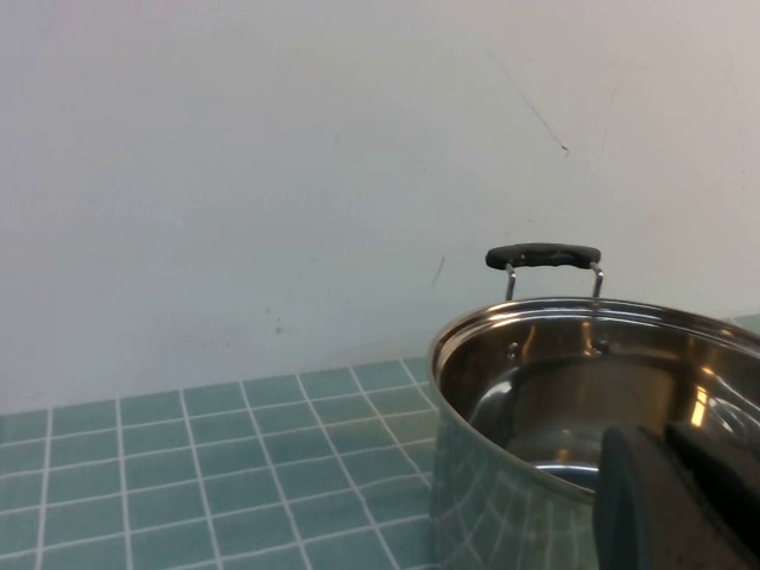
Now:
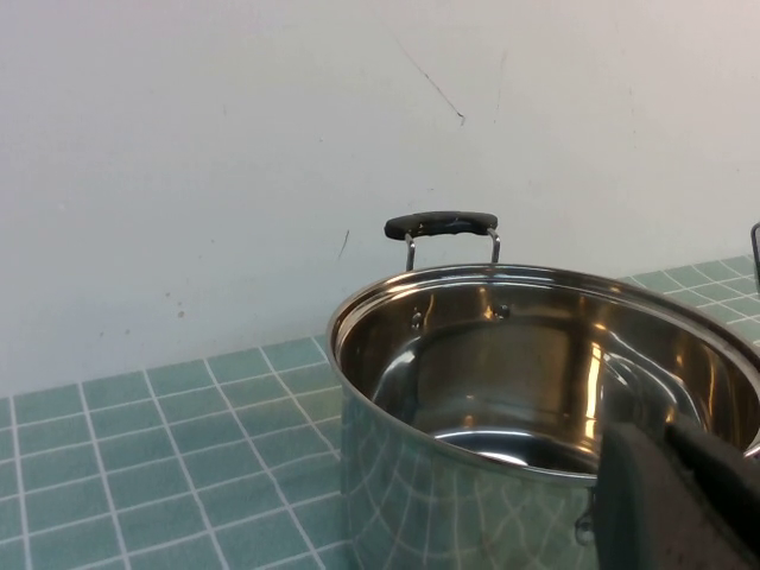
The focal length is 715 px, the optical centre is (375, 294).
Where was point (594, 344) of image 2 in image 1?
[699, 388]
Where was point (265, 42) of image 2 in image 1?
[377, 72]
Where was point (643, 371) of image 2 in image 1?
[750, 419]
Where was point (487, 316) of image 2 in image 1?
[586, 351]
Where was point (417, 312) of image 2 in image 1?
[513, 342]
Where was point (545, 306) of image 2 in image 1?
[649, 345]
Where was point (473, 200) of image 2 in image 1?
[572, 233]
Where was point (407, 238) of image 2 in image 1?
[508, 267]
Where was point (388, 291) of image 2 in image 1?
[489, 319]
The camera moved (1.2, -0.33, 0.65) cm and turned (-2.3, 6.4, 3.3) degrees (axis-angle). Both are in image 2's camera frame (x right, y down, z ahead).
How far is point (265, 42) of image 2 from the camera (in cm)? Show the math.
Same point in image 1: (377, 72)
Lens distortion: small
With the camera's turn undone = (377, 72) rotated by (2.3, -6.4, -3.3) degrees = (282, 41)
Shift in x = 282 − 265 = 17 px
Pixels from centre = 282 − 375 = -93 px
Depth = (focal length × move right − pixels from centre × move ahead) ÷ shift = (715 × 1.2 − (-93) × 0.65) ÷ 17 = (858 − (-60.45)) ÷ 17 = 918.45 ÷ 17 = 54.0 cm
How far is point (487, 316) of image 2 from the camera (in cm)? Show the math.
Same point in image 1: (586, 351)
Lens distortion: small
With the camera's turn undone = (586, 351) rotated by (2.3, -6.4, -3.3) degrees = (503, 311)
Shift in x = 503 − 487 = 16 px
Pixels from centre = 503 − 375 = 128 px
Depth = (focal length × move right − pixels from centre × move ahead) ÷ shift = (715 × 1.2 − 128 × 0.65) ÷ 16 = (858 − 83.2) ÷ 16 = 774.8 ÷ 16 = 48.4 cm
